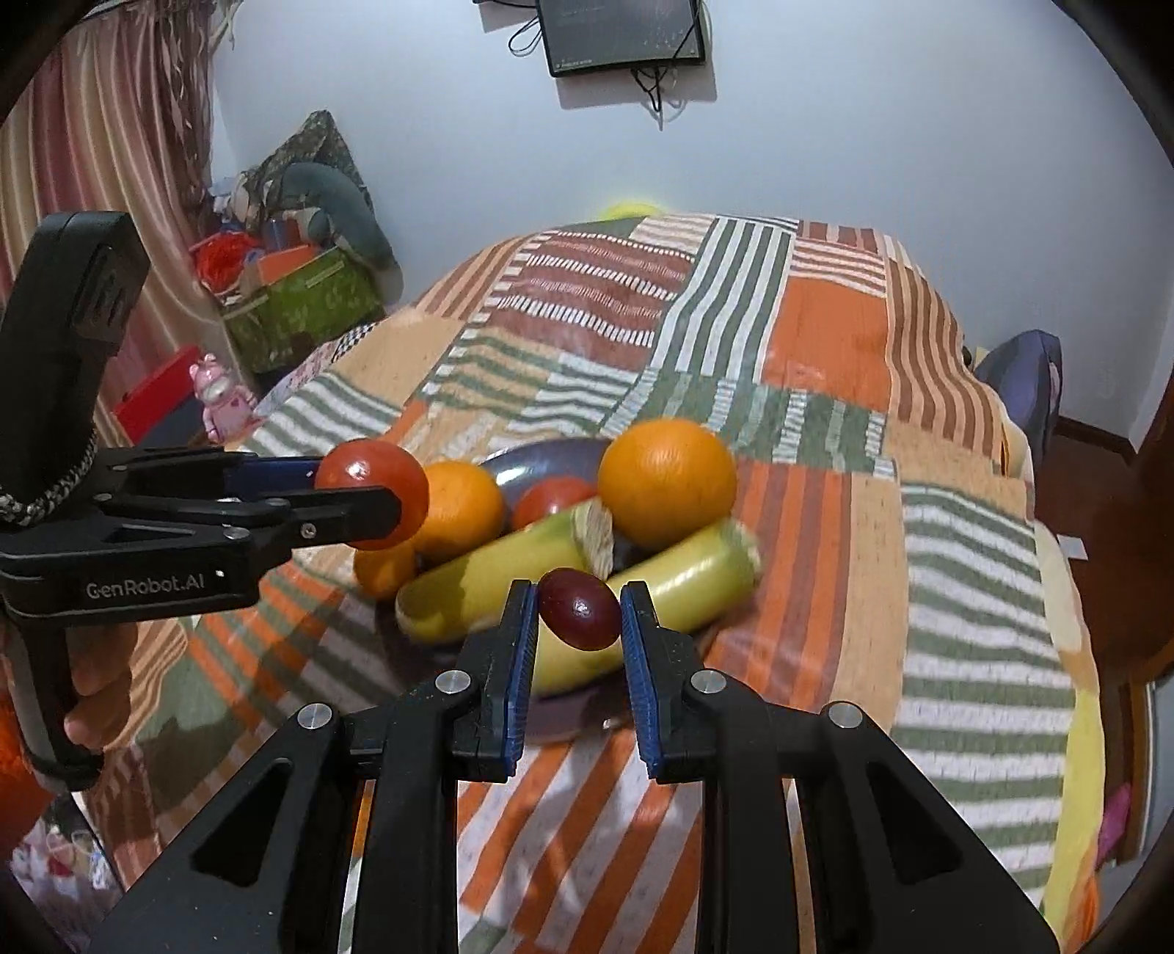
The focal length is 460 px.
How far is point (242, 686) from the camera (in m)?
0.21
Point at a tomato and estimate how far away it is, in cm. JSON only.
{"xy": [373, 481], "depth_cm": 15.3}
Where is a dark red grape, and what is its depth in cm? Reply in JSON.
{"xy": [580, 608], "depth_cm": 11.7}
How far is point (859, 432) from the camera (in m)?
0.31
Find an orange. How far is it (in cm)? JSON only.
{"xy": [461, 508], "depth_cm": 23.7}
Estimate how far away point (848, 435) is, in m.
0.31
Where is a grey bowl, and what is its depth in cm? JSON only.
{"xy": [543, 459], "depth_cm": 29.4}
